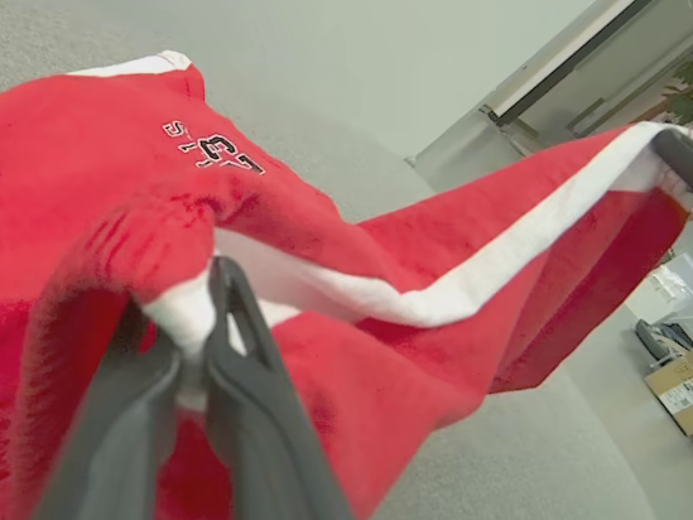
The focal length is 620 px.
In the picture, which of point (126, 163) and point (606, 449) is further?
point (606, 449)

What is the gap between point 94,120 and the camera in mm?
251

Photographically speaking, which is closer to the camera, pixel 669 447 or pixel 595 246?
pixel 595 246

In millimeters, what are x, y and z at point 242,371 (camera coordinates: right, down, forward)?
(-13, 14, 77)

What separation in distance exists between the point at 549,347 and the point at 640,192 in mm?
71

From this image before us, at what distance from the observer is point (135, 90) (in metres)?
0.306

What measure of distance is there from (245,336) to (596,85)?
5.193 metres

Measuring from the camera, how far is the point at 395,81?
3.582 ft

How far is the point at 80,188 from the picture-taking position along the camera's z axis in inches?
8.39

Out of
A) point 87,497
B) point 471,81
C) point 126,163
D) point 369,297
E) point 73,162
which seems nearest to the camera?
point 87,497

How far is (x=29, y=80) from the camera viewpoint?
0.262 meters

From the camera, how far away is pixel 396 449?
0.153 metres

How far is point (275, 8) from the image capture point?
0.838 meters

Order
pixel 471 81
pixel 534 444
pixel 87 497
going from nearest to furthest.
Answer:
pixel 87 497 → pixel 534 444 → pixel 471 81

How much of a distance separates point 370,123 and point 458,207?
3.095 feet

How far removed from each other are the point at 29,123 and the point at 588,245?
22.3 centimetres

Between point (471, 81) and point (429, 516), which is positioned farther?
point (471, 81)

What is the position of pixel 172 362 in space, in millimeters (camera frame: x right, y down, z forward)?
(-22, 14, 78)

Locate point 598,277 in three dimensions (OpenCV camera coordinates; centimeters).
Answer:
(9.8, 0.6, 28.4)

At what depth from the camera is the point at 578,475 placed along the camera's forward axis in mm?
491

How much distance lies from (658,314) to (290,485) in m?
3.622

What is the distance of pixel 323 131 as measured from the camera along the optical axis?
575 mm

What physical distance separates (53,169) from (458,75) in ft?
3.400
